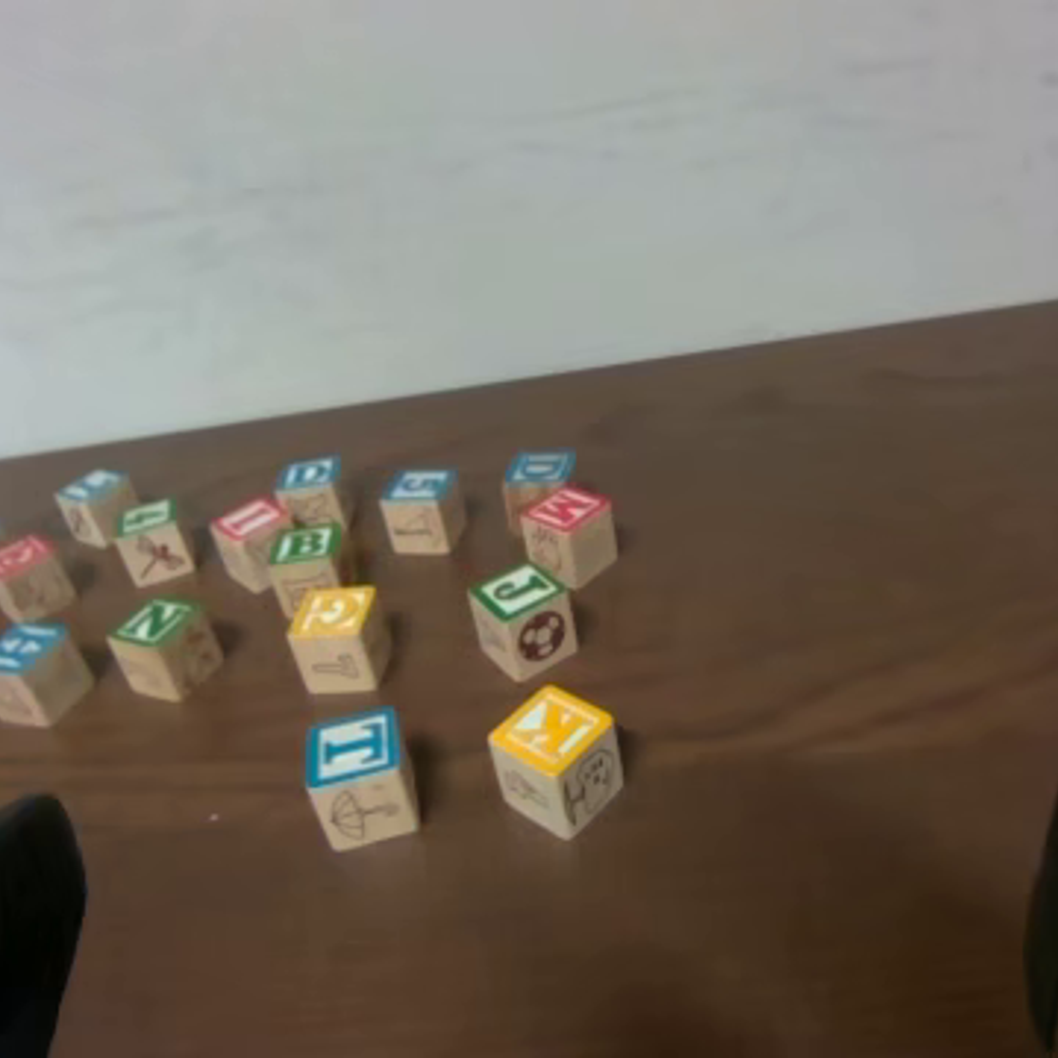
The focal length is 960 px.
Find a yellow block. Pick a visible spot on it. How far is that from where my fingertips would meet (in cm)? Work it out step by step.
Where the fingertips would meet: at (541, 874), depth ≈ 9.5 cm
Yellow block: at (556, 724), depth ≈ 30.4 cm
Forward = object depth − fingertip depth = 30.4 − 9.5 = 20.9 cm
Right of the fingertips ≈ 0.4 cm
Down from the fingertips ≈ 2.9 cm
Total distance = √(forward² + right² + down²) = √(20.9² + 0.4² + 2.9²) = 21.1 cm
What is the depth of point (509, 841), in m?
0.305
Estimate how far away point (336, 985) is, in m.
0.271
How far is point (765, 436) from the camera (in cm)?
50.5
